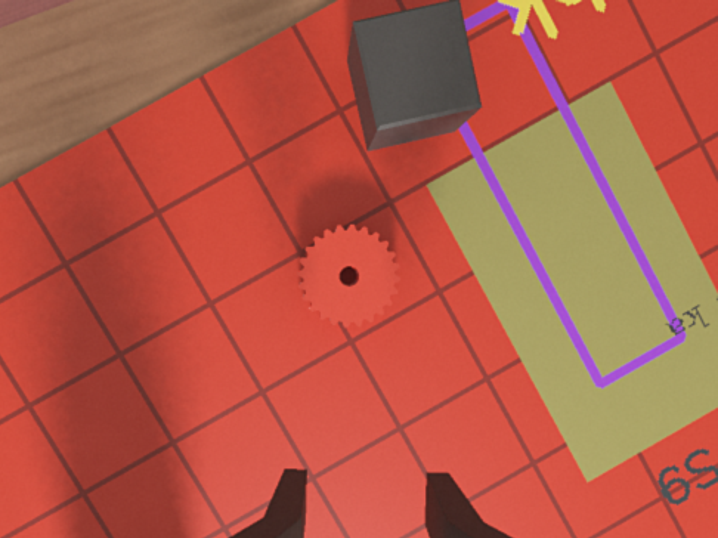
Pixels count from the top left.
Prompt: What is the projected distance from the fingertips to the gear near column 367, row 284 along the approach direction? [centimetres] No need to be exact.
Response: ~4 centimetres.

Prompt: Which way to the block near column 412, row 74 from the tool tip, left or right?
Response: Right.

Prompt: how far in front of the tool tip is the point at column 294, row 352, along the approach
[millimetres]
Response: ~46 millimetres.

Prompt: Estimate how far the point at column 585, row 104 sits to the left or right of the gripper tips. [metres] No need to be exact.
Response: Right: 0.08 metres.

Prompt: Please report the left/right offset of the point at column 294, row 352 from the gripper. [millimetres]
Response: Left: 23 millimetres.

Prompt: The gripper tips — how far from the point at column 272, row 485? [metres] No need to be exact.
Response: ~0.06 metres.

